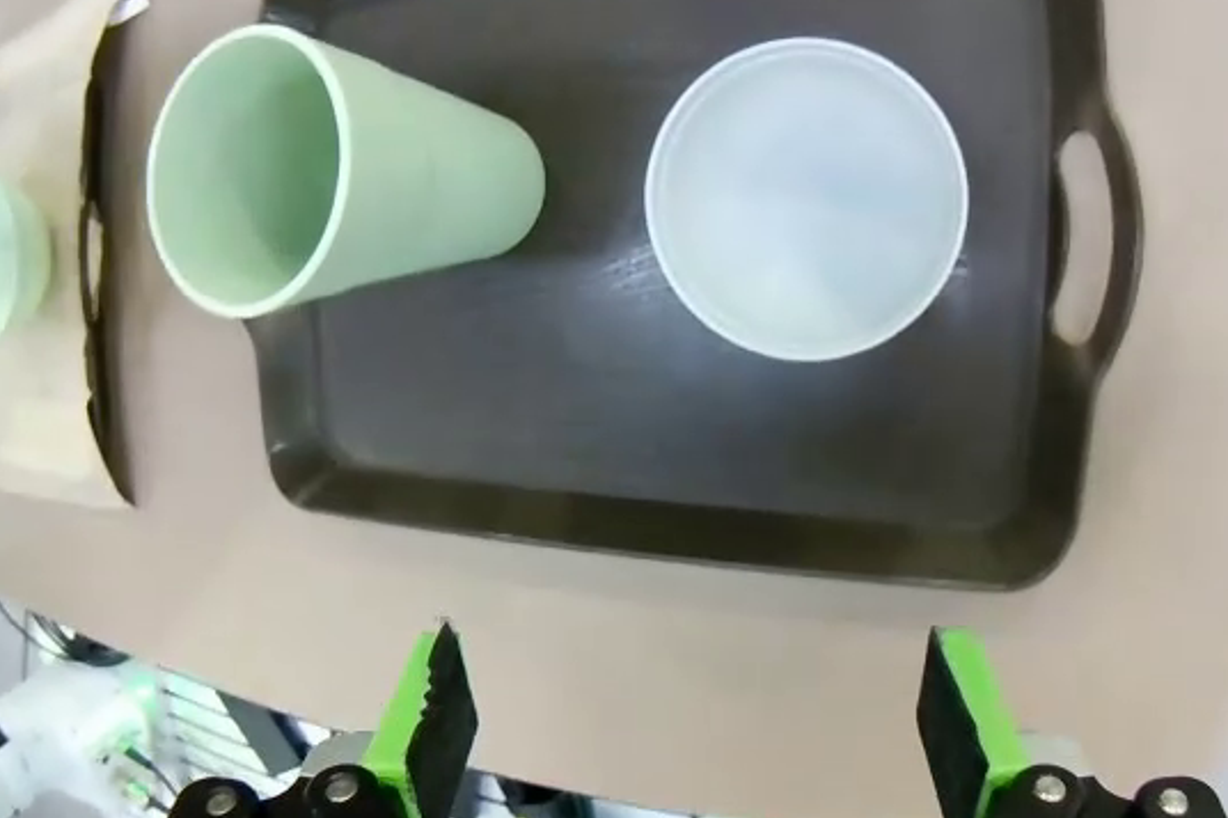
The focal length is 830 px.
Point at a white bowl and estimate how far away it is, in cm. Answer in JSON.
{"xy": [807, 182], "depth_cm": 32.4}
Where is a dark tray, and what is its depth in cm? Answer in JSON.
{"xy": [532, 392], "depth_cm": 38.3}
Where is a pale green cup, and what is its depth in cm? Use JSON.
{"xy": [315, 175], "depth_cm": 29.4}
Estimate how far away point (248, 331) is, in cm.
39.0
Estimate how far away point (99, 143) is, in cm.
42.9
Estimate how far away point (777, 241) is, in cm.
33.0
